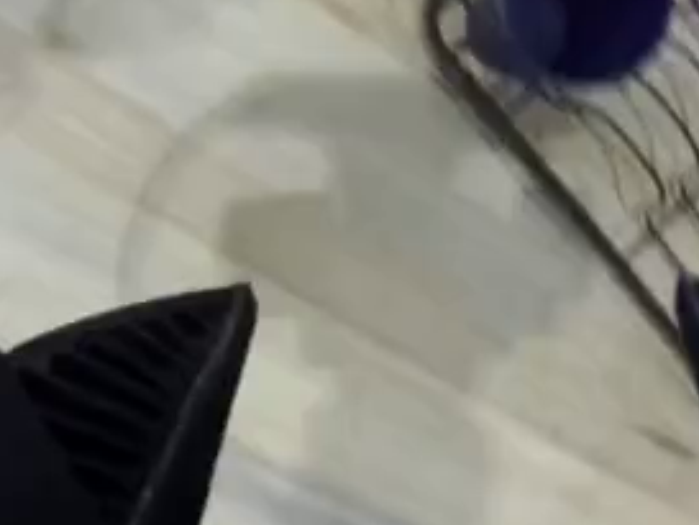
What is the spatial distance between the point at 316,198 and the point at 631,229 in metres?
0.179

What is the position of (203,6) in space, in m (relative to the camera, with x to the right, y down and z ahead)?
(-0.072, -0.129, 0.476)

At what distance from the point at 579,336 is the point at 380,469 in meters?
0.135

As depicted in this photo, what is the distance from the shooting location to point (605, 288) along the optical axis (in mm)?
526

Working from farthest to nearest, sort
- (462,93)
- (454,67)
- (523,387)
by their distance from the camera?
1. (523,387)
2. (462,93)
3. (454,67)

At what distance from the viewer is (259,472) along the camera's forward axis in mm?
517

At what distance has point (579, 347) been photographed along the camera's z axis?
1.736ft

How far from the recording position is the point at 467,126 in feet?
1.645

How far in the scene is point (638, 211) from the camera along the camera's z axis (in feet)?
1.702

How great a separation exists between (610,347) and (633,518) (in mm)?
108

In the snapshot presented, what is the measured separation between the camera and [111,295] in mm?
493

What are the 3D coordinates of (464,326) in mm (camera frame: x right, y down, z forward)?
(64, 36, 519)

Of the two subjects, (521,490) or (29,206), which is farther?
(521,490)

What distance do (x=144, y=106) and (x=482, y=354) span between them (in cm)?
22.3

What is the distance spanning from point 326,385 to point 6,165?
19.6 cm

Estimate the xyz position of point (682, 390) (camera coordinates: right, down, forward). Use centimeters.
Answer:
(19.7, 7.6, 54.1)

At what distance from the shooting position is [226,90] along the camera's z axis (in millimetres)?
484

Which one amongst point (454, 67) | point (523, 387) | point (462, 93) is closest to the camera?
point (454, 67)

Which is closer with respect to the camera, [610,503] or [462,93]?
[462,93]

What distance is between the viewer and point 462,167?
1.654 feet

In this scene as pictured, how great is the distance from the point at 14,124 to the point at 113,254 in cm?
7.9

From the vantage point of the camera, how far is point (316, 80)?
1.601ft

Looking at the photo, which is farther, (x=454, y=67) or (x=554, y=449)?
(x=554, y=449)
